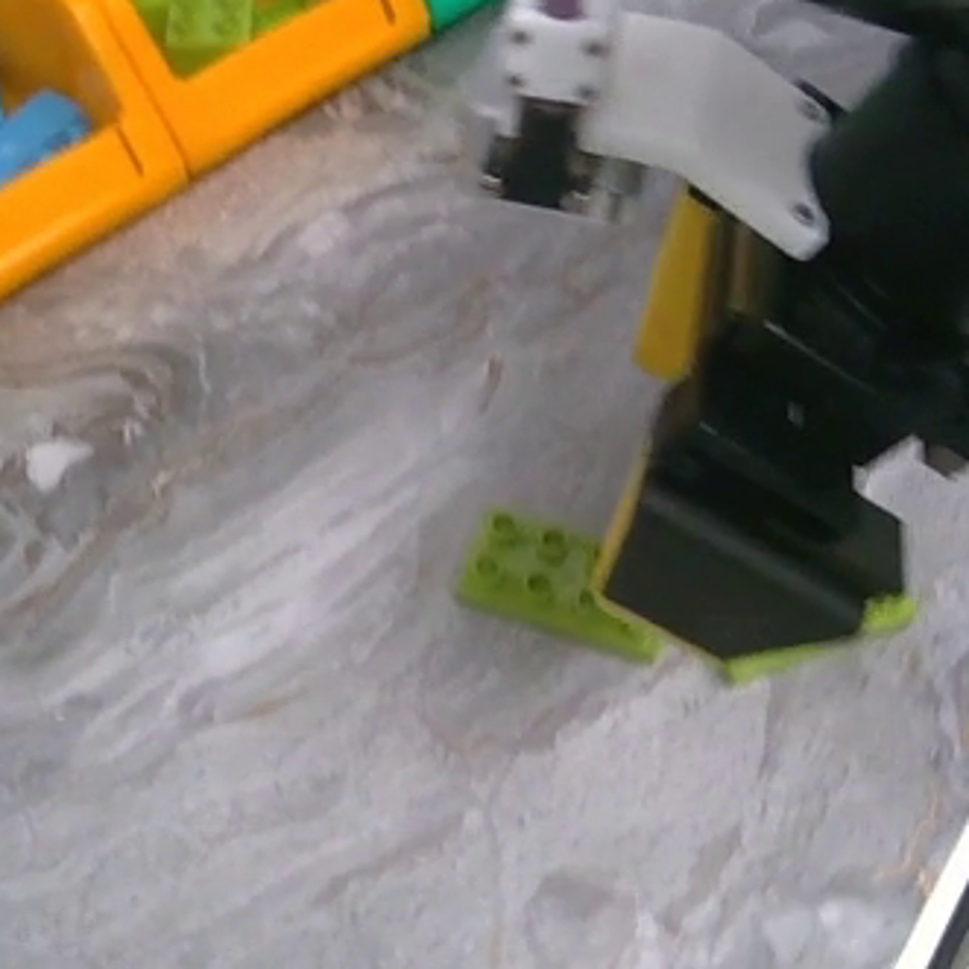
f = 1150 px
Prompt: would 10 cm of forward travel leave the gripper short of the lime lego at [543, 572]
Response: Yes.

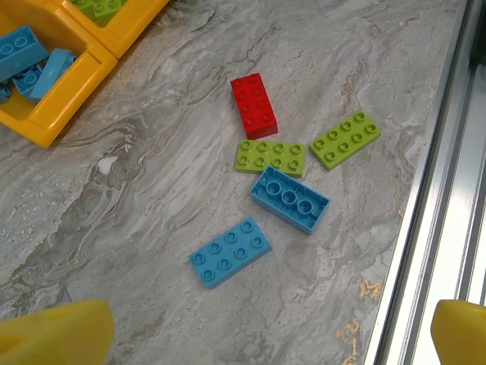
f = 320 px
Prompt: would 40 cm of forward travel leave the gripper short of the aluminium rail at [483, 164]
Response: No.

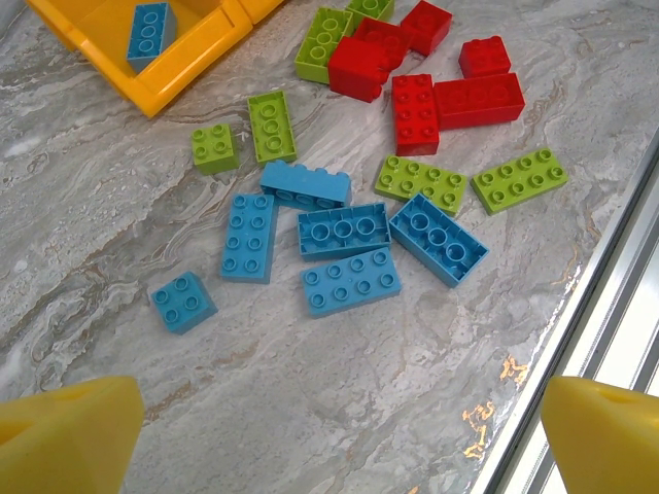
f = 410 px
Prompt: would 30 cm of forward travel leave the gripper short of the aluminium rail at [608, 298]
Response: No.

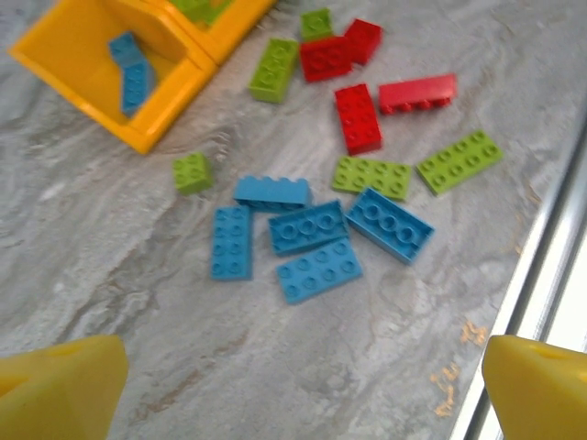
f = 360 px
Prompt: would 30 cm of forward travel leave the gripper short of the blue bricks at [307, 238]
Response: No.

